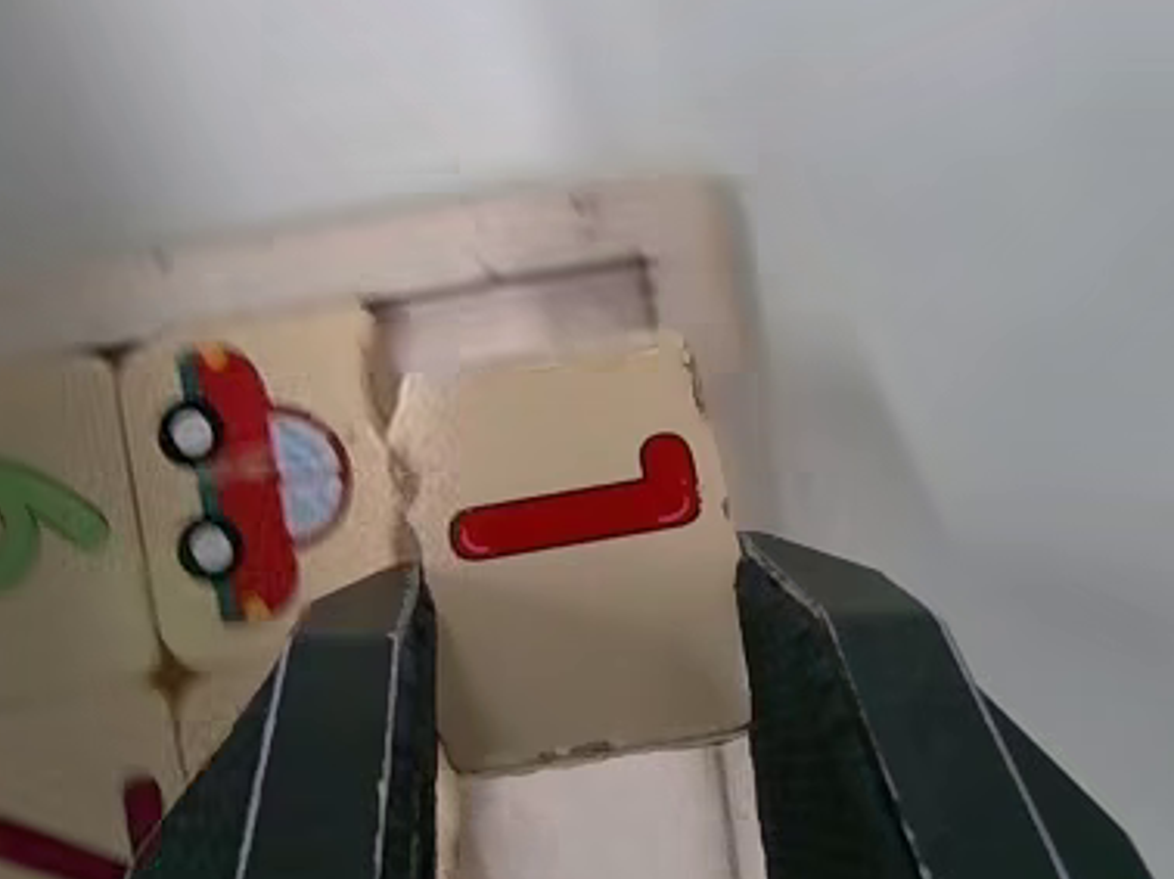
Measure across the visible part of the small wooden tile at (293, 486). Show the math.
Real span: about 2.7 cm
Opposite edges: (140, 509), (389, 472)
Span in pixels = sqrt((389 - 140)^2 + (509 - 472)^2) = 252 px
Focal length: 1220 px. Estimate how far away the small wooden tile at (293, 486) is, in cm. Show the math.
Distance = focal length * real span / span in pixels = 1220 * 2.7 / 252 = 13.1 cm
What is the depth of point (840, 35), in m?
0.126
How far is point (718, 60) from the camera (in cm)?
12.7
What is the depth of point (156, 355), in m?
0.130
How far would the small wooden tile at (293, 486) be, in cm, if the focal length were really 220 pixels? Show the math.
Distance = focal length * real span / span in pixels = 220 * 2.7 / 252 = 2.4 cm
